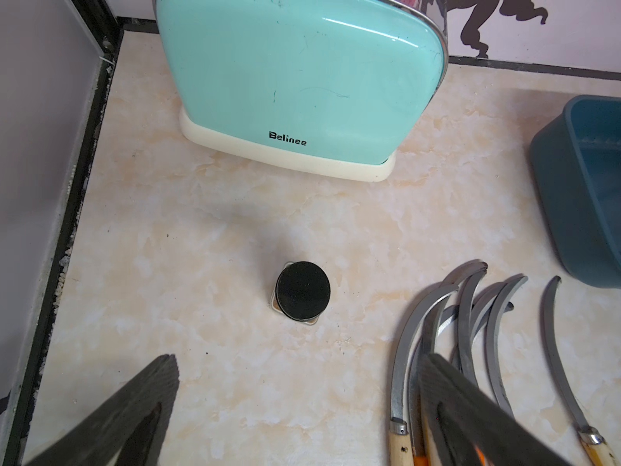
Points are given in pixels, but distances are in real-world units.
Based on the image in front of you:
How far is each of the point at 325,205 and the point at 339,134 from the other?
0.303ft

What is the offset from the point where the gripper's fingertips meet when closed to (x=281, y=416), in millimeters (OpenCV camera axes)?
(-25, 125, 170)

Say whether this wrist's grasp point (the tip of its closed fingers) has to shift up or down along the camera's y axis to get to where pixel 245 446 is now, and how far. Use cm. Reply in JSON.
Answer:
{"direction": "down", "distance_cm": 14.4}

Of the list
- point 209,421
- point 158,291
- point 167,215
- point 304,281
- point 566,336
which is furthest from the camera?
point 566,336

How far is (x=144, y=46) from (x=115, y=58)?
42 mm

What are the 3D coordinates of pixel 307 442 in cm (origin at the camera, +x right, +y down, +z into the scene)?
(-0.4, 19.3, 26.5)

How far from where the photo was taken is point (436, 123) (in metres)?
0.406

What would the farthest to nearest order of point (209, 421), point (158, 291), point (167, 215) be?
point (167, 215), point (158, 291), point (209, 421)

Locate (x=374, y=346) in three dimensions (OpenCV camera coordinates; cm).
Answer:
(7.1, 11.9, 30.1)

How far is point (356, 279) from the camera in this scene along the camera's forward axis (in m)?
0.318

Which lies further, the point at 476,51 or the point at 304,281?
the point at 476,51

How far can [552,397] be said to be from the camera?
12.73 inches

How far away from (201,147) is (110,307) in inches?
7.82

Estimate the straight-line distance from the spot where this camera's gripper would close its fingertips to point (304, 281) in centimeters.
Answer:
10.5

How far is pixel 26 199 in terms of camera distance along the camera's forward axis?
270mm

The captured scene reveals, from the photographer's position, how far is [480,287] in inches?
13.58

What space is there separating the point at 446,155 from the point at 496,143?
0.094 meters

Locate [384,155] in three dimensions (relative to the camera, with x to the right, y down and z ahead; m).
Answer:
(0.084, -0.084, 0.301)

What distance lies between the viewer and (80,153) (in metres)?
0.334

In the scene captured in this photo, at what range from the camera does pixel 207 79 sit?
224 mm

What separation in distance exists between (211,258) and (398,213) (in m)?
0.241

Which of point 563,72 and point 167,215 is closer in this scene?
point 167,215

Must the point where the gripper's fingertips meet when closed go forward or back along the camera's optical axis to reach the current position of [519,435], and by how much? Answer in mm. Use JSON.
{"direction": "back", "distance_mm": 32}

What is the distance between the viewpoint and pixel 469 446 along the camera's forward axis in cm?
8.2

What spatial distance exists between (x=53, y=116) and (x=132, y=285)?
0.226 m

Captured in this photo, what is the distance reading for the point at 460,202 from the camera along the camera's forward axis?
375 mm

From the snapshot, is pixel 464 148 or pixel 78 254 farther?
pixel 464 148
